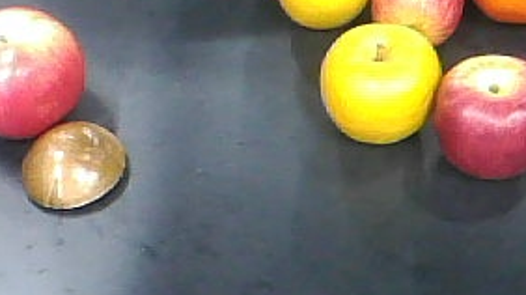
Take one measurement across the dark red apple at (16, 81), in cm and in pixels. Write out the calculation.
Physical span ~ 9.2 cm
Edges: (16, 6), (16, 137)
Span in the image = 137 - 6 = 131 px
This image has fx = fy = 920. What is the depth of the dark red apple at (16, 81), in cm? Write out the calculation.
Depth = focal length * physical span / span in the image = 920 * 9.2 / 131 = 64.6 cm
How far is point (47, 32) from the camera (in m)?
0.635
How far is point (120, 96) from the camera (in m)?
0.700
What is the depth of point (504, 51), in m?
0.697
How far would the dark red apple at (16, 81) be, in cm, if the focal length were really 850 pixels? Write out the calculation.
Depth = focal length * physical span / span in the image = 850 * 9.2 / 131 = 59.7 cm
